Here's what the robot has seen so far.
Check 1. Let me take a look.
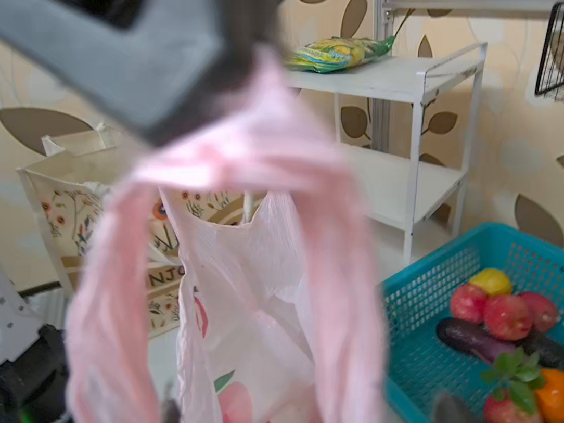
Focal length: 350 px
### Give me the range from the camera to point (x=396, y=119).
845 mm

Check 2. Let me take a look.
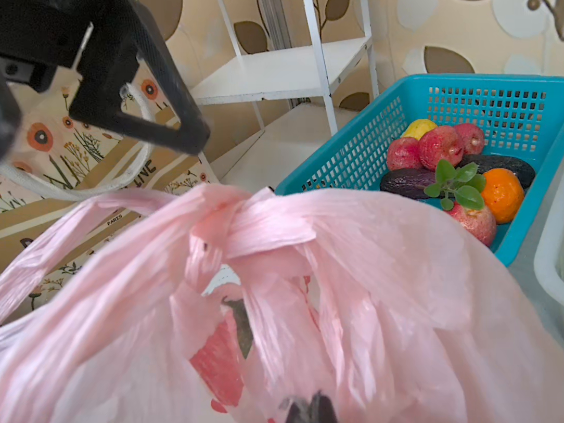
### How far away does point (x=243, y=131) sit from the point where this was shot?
833 mm

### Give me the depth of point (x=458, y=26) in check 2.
553 mm

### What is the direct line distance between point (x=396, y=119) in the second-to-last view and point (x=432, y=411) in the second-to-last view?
621 mm

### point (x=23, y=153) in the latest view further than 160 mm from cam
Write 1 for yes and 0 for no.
1

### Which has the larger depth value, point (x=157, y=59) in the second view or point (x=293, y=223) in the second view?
point (x=157, y=59) in the second view

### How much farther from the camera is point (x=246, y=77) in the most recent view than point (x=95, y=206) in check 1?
126 mm

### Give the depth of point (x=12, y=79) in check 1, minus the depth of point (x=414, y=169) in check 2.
120 mm

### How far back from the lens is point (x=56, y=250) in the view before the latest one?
505 mm

